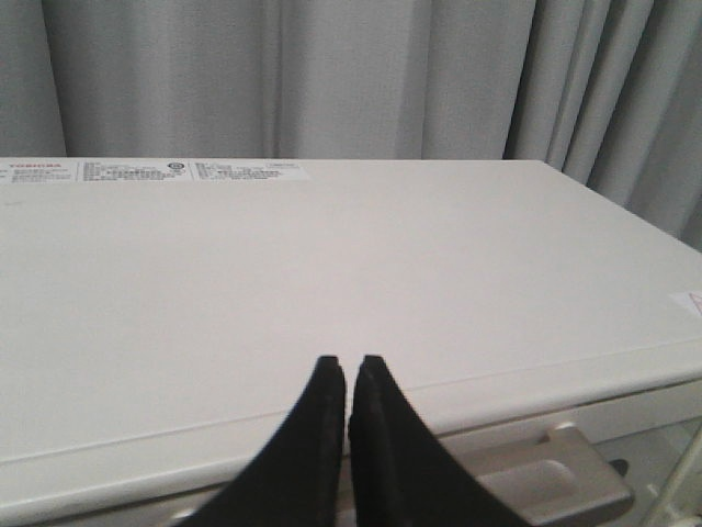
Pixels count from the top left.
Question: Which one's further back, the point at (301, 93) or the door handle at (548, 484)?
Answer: the point at (301, 93)

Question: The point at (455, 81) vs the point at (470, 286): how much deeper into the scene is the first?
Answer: 26.9cm

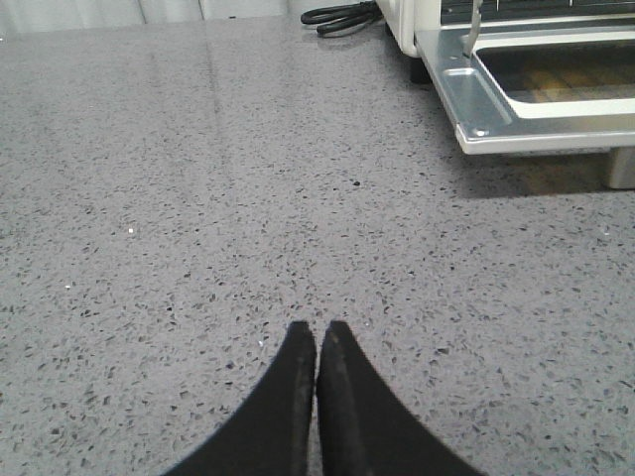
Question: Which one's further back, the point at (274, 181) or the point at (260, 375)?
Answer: the point at (274, 181)

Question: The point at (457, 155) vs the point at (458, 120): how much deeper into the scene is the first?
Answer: 4.7cm

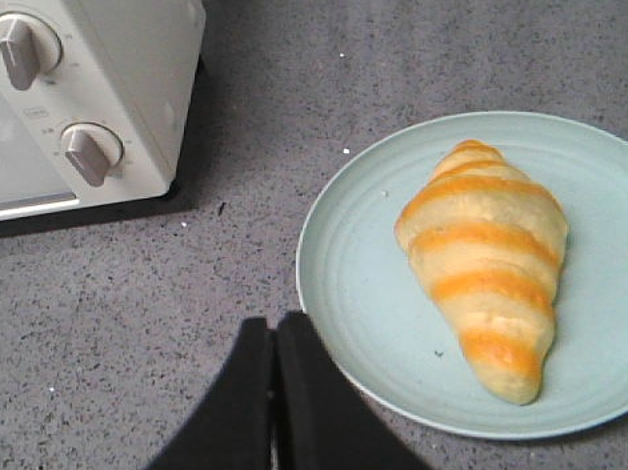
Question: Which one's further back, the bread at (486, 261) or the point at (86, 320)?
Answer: the point at (86, 320)

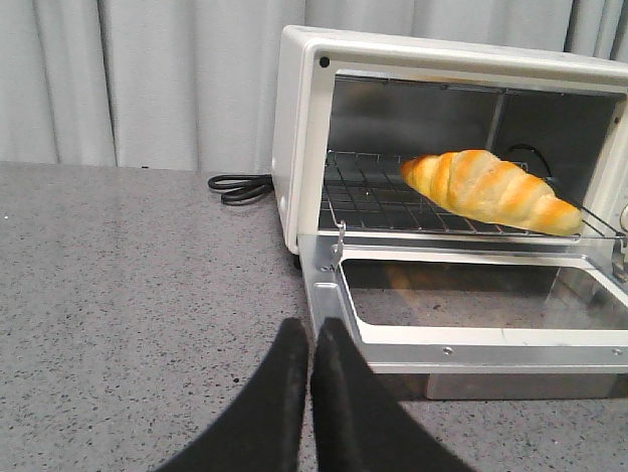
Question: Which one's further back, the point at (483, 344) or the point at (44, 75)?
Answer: the point at (44, 75)

